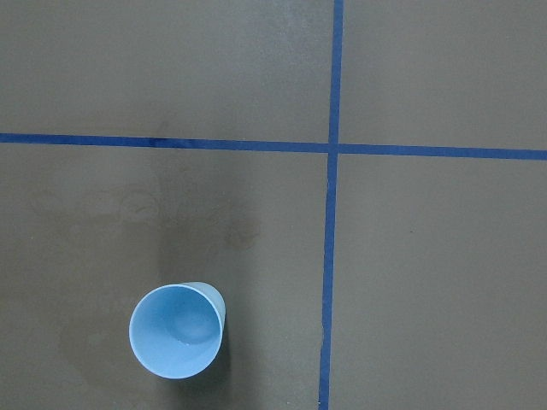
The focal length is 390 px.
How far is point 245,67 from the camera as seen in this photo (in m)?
0.42

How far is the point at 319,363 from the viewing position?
1.323 feet

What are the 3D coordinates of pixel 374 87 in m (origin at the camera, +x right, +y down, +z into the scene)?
(0.106, -0.122, 0.414)

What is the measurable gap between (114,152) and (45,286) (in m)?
0.16

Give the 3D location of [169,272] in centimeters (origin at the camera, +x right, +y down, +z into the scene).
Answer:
(-10.9, 7.2, 41.3)

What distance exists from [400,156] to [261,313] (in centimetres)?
21.7

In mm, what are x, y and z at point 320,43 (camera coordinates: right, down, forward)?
(50, -169, 418)

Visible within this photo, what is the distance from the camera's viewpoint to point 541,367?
0.40 meters

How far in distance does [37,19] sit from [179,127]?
20.0 cm

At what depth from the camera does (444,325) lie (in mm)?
401

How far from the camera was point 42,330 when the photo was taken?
1.354 ft

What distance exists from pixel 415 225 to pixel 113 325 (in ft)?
1.09

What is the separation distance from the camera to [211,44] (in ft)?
1.38

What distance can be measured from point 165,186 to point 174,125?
0.217 ft

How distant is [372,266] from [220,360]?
0.18 metres

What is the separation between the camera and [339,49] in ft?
1.37

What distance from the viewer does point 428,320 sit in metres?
0.40

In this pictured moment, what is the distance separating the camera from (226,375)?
40.7cm
